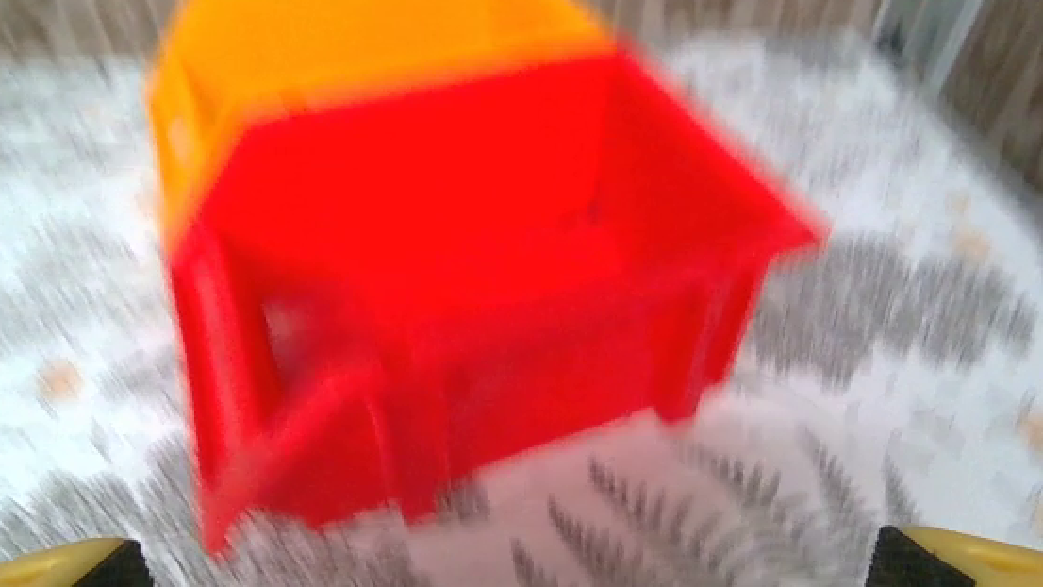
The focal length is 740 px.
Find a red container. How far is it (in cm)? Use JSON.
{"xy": [480, 270], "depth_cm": 29.8}
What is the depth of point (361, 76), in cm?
35.4
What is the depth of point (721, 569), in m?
0.21
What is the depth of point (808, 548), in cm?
21.8
